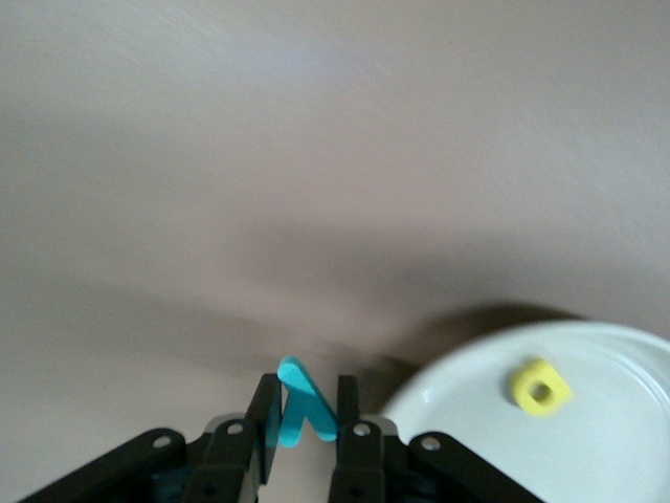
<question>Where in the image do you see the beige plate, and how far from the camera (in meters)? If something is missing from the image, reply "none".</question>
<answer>(619, 452), 0.215 m</answer>
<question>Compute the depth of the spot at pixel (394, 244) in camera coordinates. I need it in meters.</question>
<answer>0.193 m.</answer>
